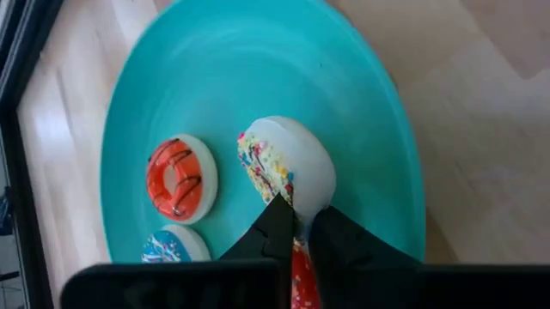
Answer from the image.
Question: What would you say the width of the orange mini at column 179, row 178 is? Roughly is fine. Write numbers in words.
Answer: four centimetres

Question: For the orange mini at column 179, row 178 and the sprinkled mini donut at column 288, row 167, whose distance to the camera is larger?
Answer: the orange mini

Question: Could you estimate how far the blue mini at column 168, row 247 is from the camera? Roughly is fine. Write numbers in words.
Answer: fifteen centimetres

